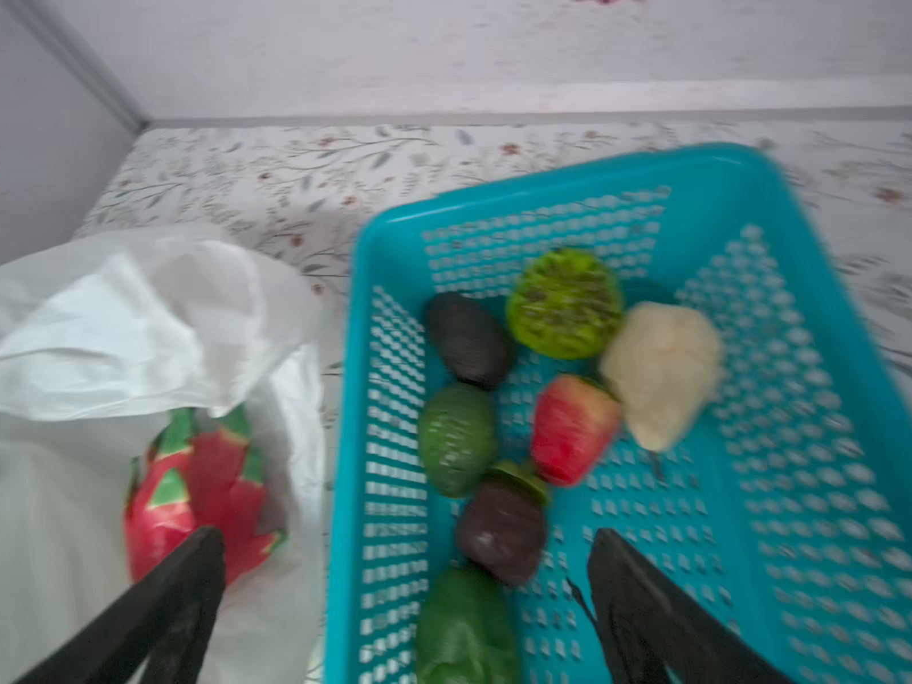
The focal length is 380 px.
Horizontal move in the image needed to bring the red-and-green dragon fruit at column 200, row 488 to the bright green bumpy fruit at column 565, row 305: right.
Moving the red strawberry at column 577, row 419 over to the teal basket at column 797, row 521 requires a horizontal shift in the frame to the right.
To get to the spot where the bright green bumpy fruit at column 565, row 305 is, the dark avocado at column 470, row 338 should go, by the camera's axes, 0.06 m to the right, 0.02 m up and 0.03 m back.
